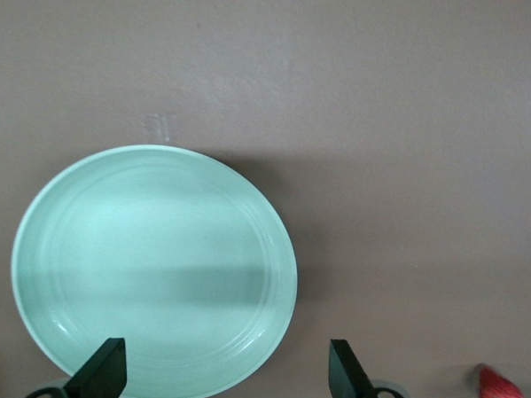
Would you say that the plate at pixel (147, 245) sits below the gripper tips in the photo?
no
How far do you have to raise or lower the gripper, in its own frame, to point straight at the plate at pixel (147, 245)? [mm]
up 32 mm
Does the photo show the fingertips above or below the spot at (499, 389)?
above
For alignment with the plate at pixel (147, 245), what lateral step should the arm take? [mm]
left 66 mm
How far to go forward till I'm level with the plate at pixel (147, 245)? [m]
0.095 m
